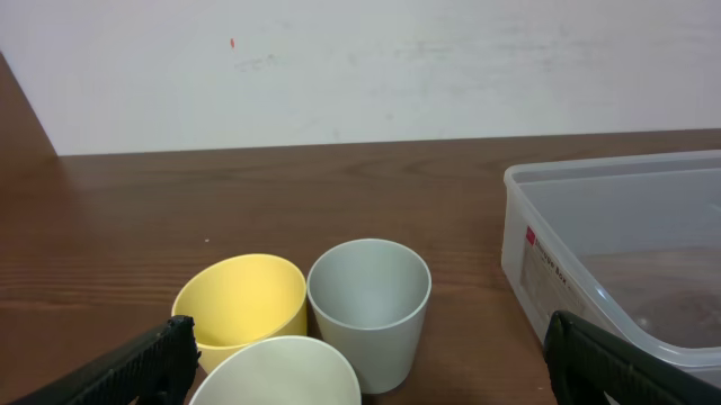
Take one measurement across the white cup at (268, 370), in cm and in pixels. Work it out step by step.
Actual size: about 6.6 cm
Edges: (214, 370), (352, 370)
Size in the image = 352 - 214 = 138 px
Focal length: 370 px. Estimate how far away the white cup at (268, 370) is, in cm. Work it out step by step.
Distance = focal length * actual size / size in the image = 370 * 6.6 / 138 = 17.7 cm
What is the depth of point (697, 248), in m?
0.350
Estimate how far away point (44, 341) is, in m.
0.297
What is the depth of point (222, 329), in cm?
25.1
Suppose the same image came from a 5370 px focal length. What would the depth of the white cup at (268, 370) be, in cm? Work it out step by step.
Distance = focal length * actual size / size in the image = 5370 * 6.6 / 138 = 256.8 cm
